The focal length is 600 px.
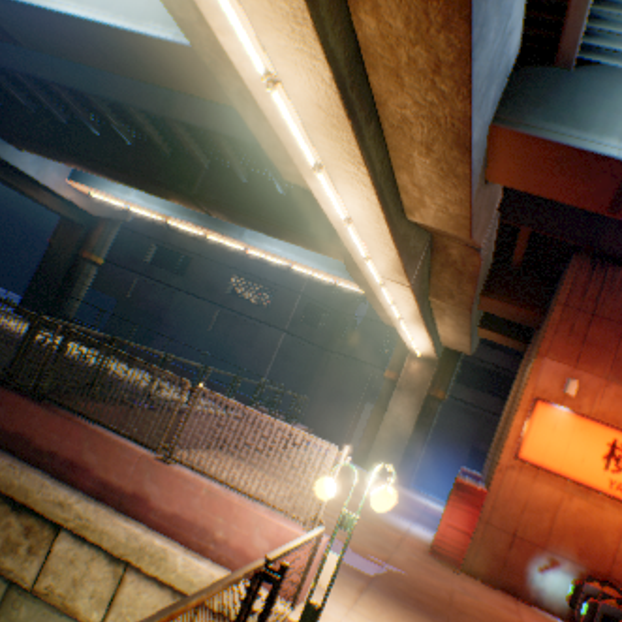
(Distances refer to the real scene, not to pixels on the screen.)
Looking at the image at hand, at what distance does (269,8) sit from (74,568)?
7.87 meters

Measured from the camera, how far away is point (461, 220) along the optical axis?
11.4 meters

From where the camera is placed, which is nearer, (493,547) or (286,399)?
(493,547)

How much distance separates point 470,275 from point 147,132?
1326 cm

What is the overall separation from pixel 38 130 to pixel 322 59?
2316cm

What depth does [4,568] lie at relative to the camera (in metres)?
9.16

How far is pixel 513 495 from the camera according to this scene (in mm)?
15043

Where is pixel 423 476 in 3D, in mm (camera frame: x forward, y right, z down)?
(39413, 7500, 10822)

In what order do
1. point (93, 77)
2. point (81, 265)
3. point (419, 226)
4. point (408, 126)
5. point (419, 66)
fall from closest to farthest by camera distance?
point (419, 66), point (408, 126), point (419, 226), point (93, 77), point (81, 265)

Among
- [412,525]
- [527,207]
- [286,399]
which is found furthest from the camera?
[286,399]

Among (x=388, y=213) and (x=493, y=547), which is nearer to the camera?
(x=388, y=213)

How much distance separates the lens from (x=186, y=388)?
9304mm

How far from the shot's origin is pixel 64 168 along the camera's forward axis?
103 feet

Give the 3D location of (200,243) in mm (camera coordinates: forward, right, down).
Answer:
(47086, -8466, -5314)

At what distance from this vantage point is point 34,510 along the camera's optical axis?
924cm

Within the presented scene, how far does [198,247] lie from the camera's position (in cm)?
4707

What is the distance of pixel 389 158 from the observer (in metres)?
10.0

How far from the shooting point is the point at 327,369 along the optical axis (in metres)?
44.5

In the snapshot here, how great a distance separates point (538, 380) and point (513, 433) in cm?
152

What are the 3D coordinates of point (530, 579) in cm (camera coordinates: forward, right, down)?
(1455, 541, 655)

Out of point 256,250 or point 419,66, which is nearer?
point 419,66

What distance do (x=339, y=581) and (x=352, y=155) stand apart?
274 inches

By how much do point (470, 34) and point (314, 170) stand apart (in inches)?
162
